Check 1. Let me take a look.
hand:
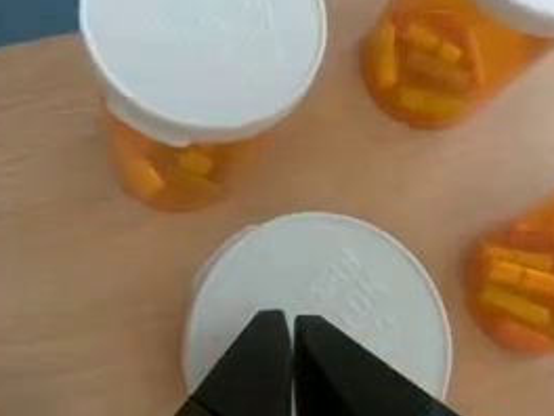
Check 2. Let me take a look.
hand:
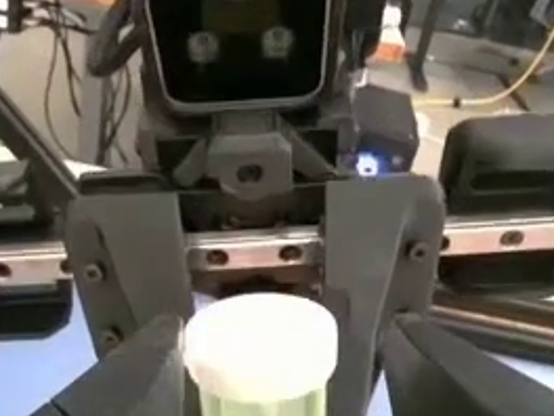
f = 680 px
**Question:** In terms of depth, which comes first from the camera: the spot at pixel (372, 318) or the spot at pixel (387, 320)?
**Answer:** the spot at pixel (372, 318)

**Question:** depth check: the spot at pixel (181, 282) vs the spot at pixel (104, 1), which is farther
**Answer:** the spot at pixel (104, 1)

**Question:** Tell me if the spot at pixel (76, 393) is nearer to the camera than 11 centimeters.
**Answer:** yes

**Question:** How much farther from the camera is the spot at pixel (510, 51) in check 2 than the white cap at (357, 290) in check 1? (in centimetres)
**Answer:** 425.2 centimeters

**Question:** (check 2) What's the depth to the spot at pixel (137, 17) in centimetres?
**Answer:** roughly 16.0 centimeters

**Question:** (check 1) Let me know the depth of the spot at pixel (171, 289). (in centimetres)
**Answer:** roughly 17.5 centimeters

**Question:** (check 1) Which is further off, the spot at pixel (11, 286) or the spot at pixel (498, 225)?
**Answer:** the spot at pixel (498, 225)

